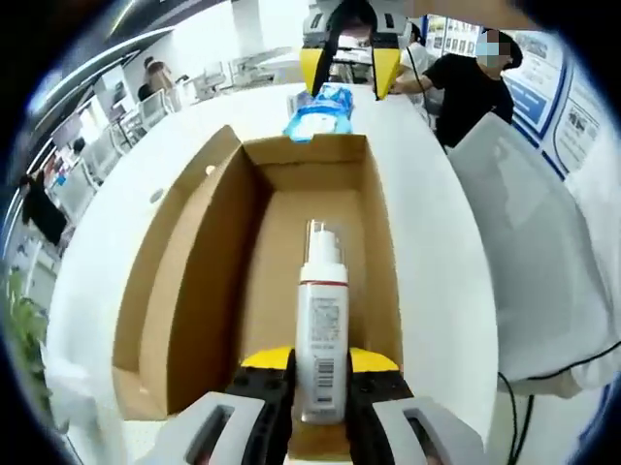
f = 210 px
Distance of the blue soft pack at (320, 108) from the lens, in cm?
approx. 36.9 cm
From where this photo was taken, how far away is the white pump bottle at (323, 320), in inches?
approx. 4.0 in
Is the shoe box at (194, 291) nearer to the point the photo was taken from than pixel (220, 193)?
yes
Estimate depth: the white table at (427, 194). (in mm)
approx. 287 mm
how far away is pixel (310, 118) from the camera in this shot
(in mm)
approx. 346 mm
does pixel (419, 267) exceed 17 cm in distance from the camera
yes
